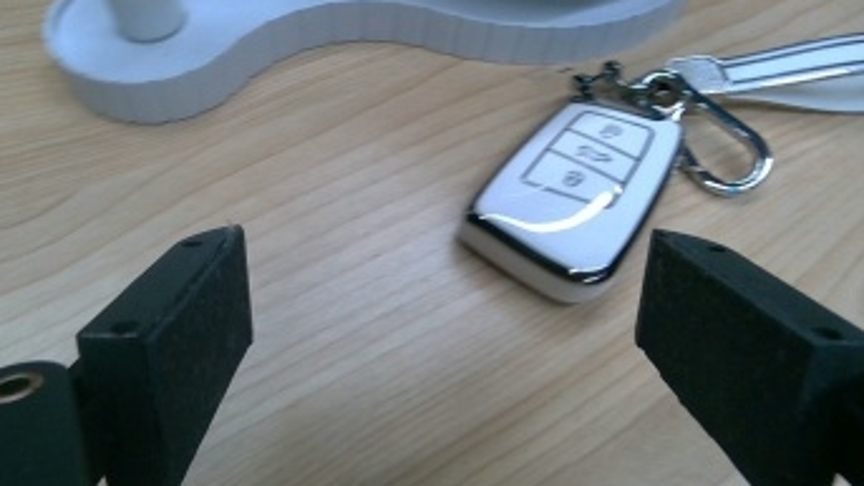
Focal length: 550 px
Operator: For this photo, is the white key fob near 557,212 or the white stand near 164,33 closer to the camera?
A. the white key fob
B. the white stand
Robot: A
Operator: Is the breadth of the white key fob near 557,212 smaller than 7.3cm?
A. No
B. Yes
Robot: B
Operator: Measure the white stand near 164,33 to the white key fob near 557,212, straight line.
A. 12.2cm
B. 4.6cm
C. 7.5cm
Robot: A
